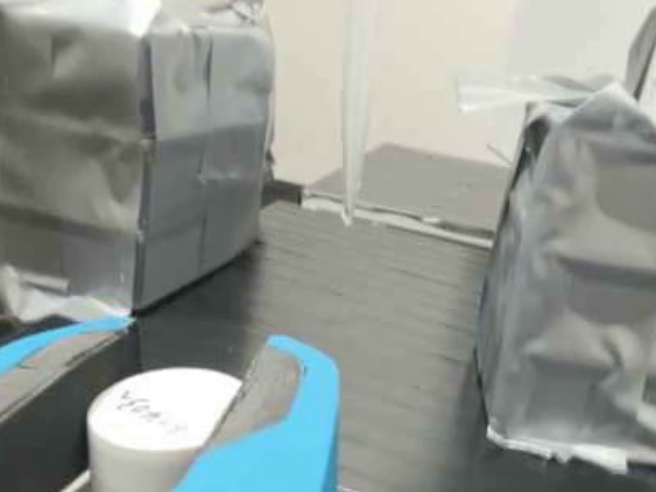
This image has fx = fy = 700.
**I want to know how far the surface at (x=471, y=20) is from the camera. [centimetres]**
About 105.9 centimetres

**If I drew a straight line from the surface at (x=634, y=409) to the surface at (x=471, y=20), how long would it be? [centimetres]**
About 92.6 centimetres

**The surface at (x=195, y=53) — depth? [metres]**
About 0.297 metres

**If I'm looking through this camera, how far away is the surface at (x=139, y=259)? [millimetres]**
About 294 millimetres

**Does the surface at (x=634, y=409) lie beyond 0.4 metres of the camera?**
Nope

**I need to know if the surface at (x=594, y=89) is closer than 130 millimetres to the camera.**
Nope

